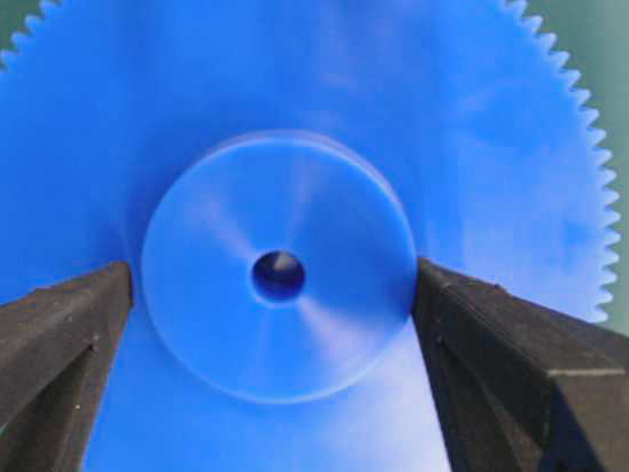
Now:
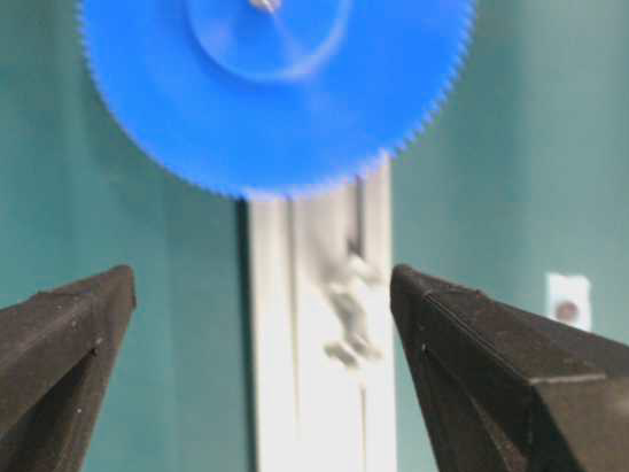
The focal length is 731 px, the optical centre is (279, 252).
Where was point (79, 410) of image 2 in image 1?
on the gripper
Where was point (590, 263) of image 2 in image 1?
out of view
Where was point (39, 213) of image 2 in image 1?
hidden
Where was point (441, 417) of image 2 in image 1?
on the gripper
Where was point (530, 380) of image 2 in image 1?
on the gripper
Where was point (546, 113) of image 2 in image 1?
out of view
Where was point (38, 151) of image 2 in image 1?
hidden
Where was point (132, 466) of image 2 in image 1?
out of view
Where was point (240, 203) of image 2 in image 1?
hidden
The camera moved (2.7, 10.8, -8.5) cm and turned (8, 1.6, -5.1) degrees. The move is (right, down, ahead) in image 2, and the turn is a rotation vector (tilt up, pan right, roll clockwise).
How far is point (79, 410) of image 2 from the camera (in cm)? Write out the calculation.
Match in image 1: it moves with the camera, so can't triangulate
Depth ~ 13.8 cm
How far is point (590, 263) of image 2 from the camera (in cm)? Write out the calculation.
Match in image 1: out of view, so can't triangulate
Depth ~ 32.8 cm
